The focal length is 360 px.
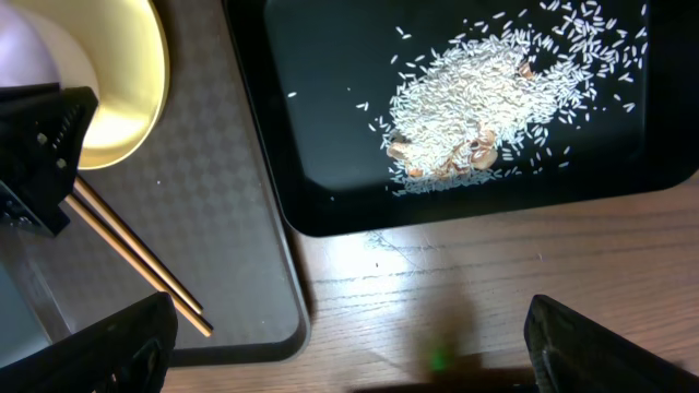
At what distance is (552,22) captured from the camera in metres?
0.23

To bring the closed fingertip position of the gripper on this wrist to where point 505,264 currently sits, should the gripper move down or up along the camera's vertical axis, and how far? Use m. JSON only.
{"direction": "down", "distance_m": 0.024}

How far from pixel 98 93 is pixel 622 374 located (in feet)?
1.19

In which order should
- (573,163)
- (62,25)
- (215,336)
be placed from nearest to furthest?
(573,163), (62,25), (215,336)

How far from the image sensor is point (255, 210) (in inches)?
12.15

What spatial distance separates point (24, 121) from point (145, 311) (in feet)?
0.59

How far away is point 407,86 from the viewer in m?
0.26

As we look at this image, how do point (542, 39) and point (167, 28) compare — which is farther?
point (167, 28)

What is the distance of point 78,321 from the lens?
0.38 m

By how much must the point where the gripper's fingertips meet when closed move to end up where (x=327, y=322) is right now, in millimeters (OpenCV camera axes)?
(-18, 88, 246)

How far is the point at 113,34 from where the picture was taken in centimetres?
27.5

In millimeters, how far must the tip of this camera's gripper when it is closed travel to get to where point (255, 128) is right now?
199

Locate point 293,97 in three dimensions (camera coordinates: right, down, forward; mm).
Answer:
(-41, -75, 272)

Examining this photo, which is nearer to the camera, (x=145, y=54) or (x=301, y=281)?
(x=145, y=54)

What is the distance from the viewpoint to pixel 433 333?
1.078 feet

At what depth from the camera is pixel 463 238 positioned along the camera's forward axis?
0.29 m

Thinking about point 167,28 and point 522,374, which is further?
point 522,374

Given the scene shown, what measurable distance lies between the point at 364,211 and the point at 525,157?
12.8cm

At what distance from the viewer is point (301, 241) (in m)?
0.32

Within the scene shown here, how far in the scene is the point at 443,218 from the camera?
26.1 cm

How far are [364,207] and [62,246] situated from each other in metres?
0.31

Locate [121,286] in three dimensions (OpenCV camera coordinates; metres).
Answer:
(-0.229, 0.094, 0.359)

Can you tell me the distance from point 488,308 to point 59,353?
1.029ft

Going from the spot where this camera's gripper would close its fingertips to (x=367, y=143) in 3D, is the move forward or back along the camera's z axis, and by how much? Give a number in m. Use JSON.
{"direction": "forward", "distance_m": 0.180}

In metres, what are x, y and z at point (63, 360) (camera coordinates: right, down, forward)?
(-0.050, 0.030, 0.063)

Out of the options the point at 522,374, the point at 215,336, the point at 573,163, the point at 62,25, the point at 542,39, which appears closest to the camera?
the point at 542,39

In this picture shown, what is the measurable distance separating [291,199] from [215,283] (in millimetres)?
132
